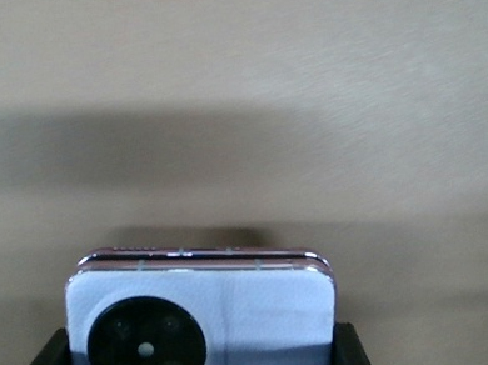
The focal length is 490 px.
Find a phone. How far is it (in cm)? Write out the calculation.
Location: (202, 346)
Opposite edges: (71, 355), (329, 355)
Size in pixels = 329 − 71 = 258 px
Physical size ≈ 7.2 cm
Depth = focal length × physical size ÷ size in pixels = 490 × 7.2 ÷ 258 = 13.7 cm
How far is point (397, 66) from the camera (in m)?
0.180
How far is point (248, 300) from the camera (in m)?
0.133
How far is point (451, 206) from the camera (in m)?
0.183
